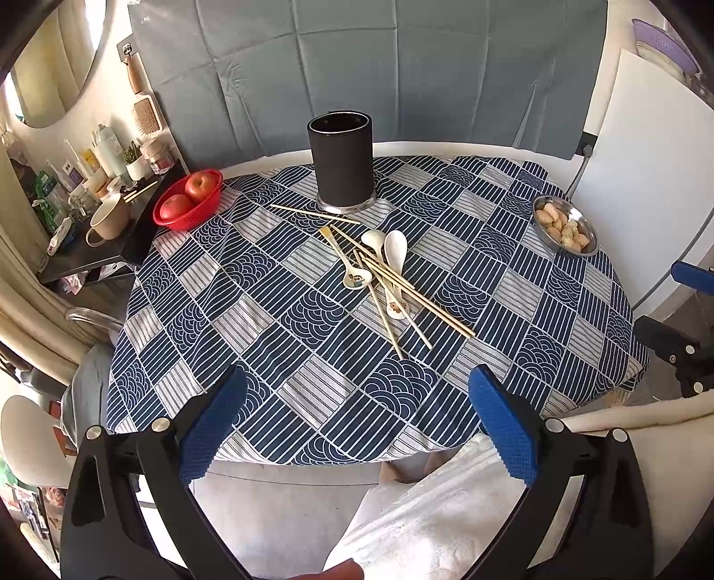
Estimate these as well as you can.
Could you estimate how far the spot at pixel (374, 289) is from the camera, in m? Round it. 0.40m
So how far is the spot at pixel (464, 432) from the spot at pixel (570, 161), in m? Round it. 0.96m
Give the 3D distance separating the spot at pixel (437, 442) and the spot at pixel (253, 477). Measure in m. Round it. 0.94m
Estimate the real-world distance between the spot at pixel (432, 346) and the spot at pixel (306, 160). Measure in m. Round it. 0.54m
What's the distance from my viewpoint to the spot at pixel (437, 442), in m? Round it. 0.28m
